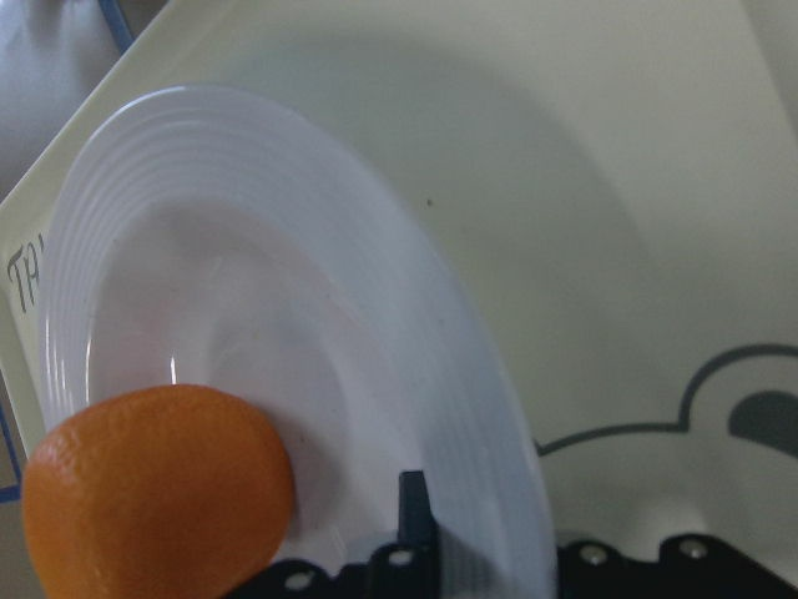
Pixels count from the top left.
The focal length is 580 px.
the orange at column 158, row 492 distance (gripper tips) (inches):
3
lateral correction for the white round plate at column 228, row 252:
left
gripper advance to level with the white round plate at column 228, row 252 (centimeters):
2
